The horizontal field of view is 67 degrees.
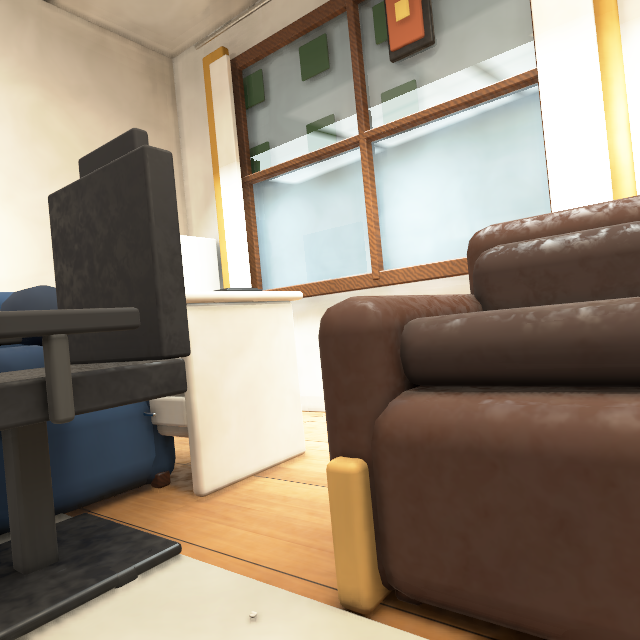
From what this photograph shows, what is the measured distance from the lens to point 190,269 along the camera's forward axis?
342.2 centimetres

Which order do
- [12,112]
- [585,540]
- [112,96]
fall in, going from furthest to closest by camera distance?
1. [112,96]
2. [12,112]
3. [585,540]

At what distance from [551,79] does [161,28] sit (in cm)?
282.2

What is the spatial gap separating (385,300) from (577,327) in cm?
37.9

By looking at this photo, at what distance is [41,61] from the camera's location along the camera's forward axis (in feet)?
10.105

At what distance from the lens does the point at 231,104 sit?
129.14 inches

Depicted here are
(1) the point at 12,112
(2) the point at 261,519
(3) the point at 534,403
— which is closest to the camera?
(3) the point at 534,403

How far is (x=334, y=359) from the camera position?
99.1 cm

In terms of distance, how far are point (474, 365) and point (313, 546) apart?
0.685 meters

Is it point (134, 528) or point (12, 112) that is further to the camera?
point (12, 112)

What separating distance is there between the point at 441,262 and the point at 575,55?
104.4cm

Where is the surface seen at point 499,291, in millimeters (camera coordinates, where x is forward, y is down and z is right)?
(1408, -84, 526)

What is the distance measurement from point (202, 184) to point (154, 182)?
268.0cm

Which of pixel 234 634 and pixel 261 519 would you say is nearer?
pixel 234 634

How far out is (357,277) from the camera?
2.822m

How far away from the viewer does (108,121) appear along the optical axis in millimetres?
3416

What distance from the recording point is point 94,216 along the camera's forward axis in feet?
4.492

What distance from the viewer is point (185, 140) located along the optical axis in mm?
3858

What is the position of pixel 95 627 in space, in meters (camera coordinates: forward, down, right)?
(0.945, 0.605, -0.442)

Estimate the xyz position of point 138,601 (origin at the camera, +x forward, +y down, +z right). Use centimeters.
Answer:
(102.5, 60.0, -38.7)

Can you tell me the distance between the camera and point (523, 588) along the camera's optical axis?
784 millimetres

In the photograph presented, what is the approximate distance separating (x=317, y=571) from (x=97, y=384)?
66.0 cm
